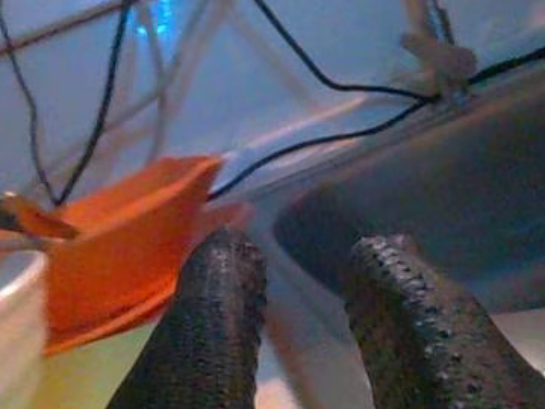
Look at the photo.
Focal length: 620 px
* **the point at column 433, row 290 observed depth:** 8 cm.
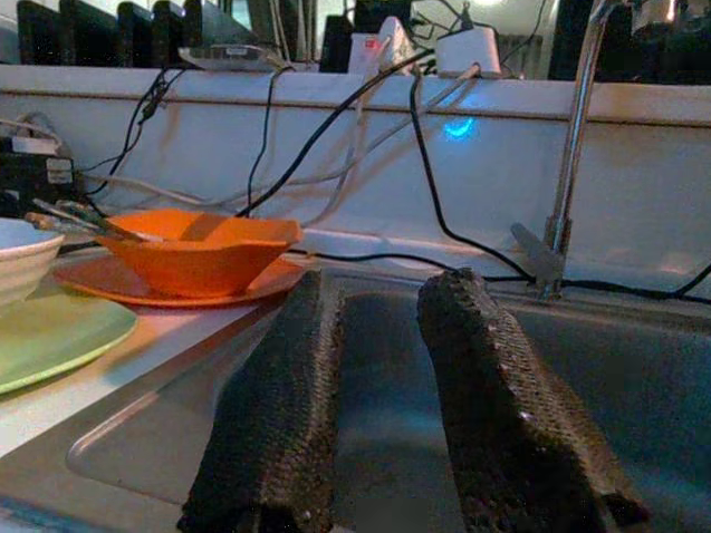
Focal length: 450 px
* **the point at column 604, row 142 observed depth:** 49 cm.
